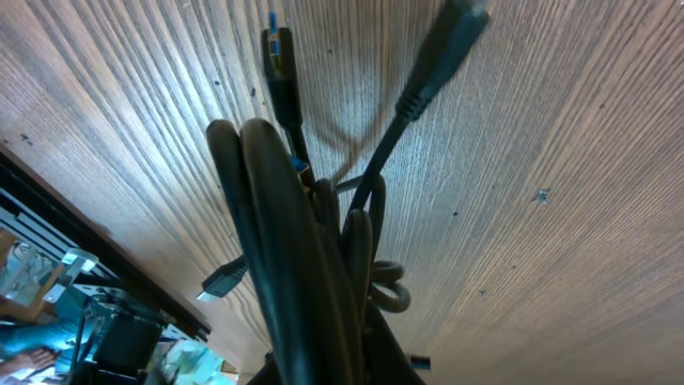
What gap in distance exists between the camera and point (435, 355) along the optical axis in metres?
0.493

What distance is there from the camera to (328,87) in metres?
0.163

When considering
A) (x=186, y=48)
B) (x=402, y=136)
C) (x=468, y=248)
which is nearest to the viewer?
(x=186, y=48)

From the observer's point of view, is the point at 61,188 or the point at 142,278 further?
the point at 142,278

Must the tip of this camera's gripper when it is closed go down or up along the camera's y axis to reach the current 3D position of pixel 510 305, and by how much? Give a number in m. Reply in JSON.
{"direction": "down", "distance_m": 0.072}

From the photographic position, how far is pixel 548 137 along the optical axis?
0.550ft

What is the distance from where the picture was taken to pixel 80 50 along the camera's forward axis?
0.544 ft

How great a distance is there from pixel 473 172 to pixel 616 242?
11.9 centimetres

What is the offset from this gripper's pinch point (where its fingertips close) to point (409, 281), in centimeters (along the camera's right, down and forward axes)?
(6.2, 4.7, 22.0)

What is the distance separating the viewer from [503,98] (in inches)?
6.09

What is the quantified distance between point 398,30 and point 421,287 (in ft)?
0.798

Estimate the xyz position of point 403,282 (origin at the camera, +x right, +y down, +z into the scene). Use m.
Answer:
(0.056, 0.082, 0.319)

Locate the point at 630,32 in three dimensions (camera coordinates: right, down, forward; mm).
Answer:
(105, -59, 126)

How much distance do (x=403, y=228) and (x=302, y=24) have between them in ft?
0.508

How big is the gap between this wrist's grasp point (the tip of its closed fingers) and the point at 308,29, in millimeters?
112

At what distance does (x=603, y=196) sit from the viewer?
194 mm

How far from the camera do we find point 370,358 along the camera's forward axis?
6.3 cm

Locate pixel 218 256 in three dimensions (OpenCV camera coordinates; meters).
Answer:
(-0.118, 0.059, 0.329)

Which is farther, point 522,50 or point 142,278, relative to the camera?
point 142,278

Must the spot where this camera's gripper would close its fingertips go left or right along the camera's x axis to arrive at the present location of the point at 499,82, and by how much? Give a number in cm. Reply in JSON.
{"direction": "right", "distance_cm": 6.9}

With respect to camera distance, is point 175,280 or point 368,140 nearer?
point 368,140

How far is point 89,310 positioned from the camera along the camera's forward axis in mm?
420

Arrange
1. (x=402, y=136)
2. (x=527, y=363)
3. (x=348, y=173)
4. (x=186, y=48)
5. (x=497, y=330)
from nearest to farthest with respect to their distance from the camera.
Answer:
(x=186, y=48), (x=402, y=136), (x=348, y=173), (x=497, y=330), (x=527, y=363)

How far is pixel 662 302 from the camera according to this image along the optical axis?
280mm

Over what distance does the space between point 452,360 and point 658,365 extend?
0.235m

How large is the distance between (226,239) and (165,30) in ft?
0.610

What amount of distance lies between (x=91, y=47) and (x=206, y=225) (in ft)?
0.507
